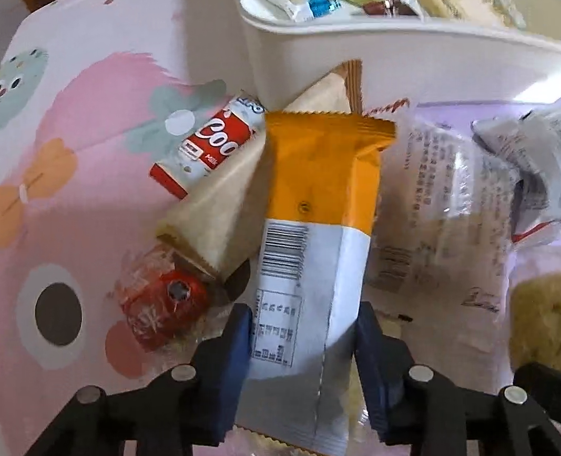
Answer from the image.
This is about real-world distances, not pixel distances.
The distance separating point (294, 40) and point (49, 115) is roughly 21.7 cm.
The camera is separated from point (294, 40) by 12.5 cm.
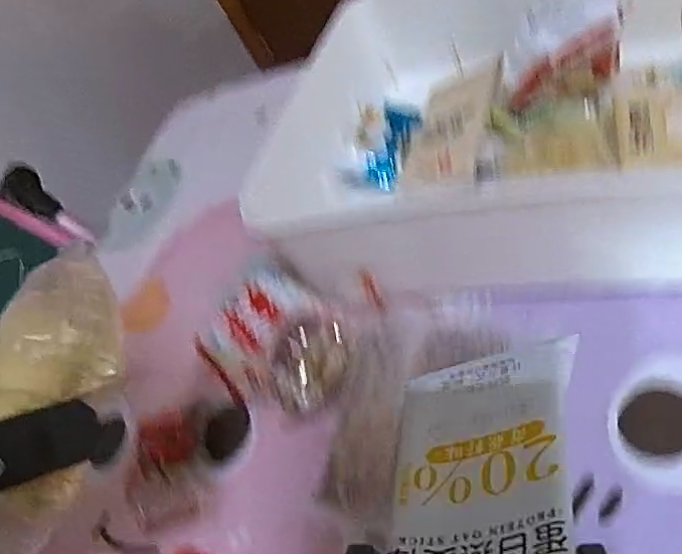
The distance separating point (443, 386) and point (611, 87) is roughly 30.5 cm.
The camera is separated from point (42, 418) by 15.2 cm.
